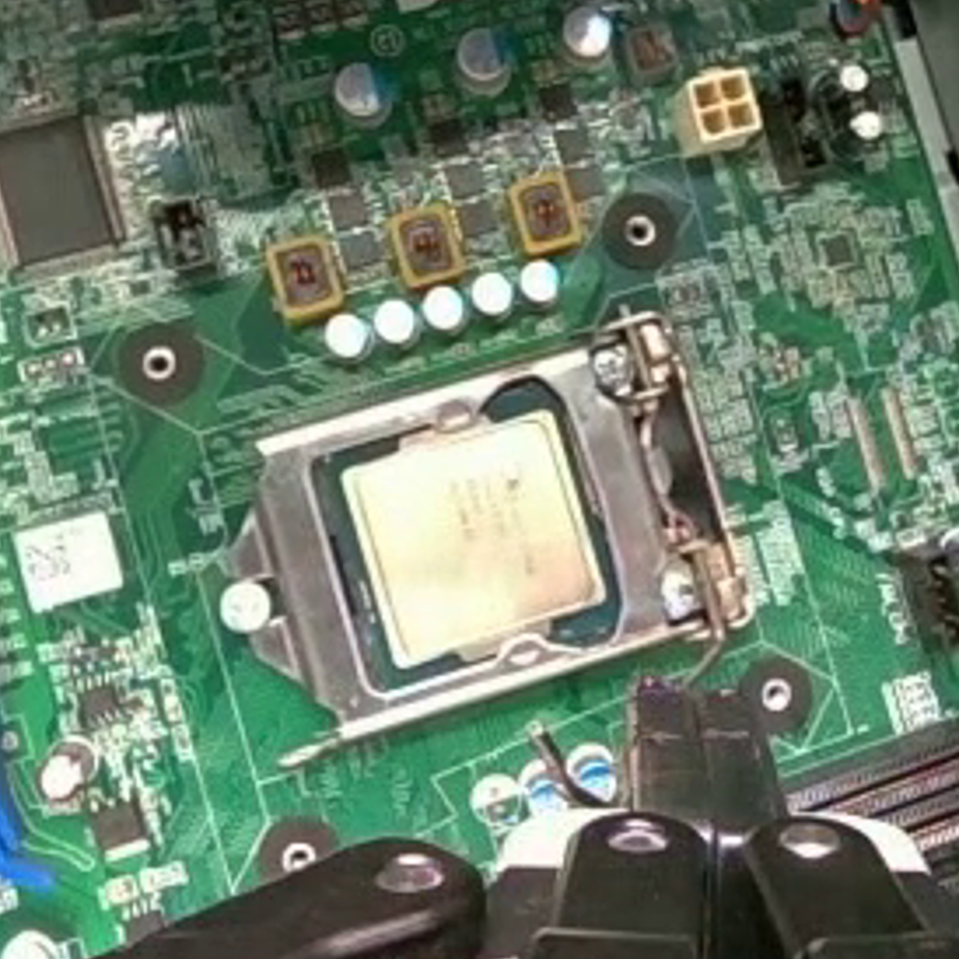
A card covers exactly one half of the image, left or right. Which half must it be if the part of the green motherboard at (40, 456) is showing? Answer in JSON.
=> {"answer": "right"}
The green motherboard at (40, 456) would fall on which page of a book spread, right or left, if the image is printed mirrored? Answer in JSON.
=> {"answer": "right"}
